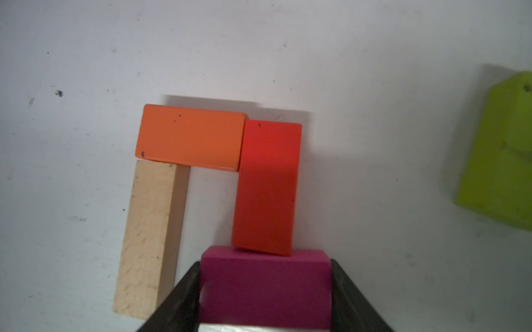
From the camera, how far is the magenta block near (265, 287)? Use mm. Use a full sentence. The range from the camera to the magenta block near (265, 287) is 81 mm.
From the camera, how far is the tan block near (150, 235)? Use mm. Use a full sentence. The range from the camera to the tan block near (150, 235) is 99 mm.
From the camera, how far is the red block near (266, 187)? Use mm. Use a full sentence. The range from the camera to the red block near (266, 187) is 92 mm.
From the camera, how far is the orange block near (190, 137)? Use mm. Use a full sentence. The range from the camera to the orange block near (190, 137) is 100 mm.
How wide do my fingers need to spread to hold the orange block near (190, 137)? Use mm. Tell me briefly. Width-wise, the orange block near (190, 137) comes in at 29 mm.
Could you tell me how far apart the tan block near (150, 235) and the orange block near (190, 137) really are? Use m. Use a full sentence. The Euclidean distance from the tan block near (150, 235) to the orange block near (190, 137) measures 0.053 m.
